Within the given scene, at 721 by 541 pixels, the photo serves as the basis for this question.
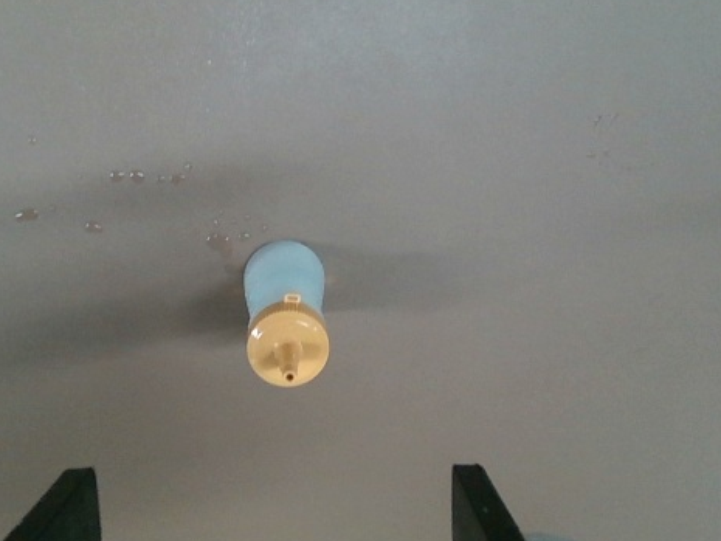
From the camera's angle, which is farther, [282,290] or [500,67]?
[500,67]

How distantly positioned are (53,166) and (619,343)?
543mm

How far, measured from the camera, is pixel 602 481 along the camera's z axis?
2.113 ft

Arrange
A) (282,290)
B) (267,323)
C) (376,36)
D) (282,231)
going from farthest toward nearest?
(282,231) > (376,36) > (282,290) > (267,323)

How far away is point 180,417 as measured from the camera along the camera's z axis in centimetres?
55.9

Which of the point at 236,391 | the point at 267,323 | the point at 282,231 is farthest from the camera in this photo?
the point at 236,391

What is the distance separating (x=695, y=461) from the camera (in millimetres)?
652

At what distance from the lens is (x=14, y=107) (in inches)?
18.18

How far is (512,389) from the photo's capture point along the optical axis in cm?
59.9

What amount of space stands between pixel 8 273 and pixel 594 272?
0.528 metres

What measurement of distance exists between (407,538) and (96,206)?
1.480ft

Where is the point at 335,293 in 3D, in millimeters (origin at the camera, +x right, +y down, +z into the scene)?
(-23, 21, 546)

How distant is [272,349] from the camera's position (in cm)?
38.3

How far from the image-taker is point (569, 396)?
0.609m

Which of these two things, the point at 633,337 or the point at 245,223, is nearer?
the point at 245,223

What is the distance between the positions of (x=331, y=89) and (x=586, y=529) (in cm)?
52.8

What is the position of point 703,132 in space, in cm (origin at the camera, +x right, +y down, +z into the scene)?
(30.3, -12.3, 54.9)

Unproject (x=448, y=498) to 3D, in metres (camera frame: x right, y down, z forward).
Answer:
(0.089, 0.232, 0.624)

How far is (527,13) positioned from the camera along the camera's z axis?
0.498m

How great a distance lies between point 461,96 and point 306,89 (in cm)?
13.1

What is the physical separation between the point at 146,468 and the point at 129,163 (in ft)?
0.965

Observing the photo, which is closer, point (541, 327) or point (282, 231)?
point (282, 231)

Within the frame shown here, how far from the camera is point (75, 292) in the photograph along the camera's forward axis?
51.1 centimetres
